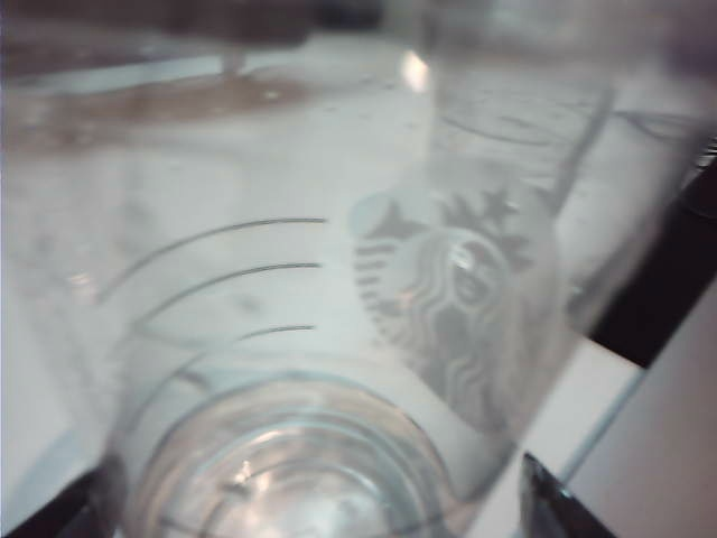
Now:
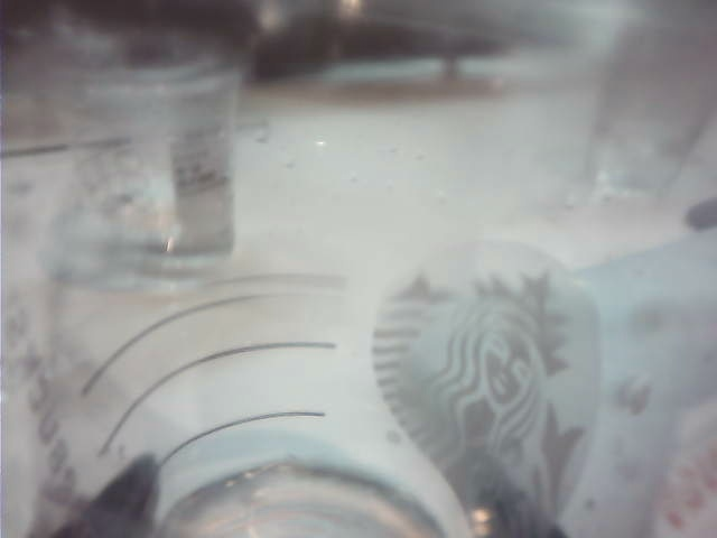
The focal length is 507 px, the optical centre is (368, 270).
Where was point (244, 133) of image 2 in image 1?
out of view
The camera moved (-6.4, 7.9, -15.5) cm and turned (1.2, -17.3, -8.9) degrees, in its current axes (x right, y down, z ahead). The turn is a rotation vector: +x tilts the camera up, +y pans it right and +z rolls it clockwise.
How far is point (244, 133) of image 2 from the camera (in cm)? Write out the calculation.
Match in image 1: out of view, so can't triangulate
Depth by eye ≈ 45.2 cm
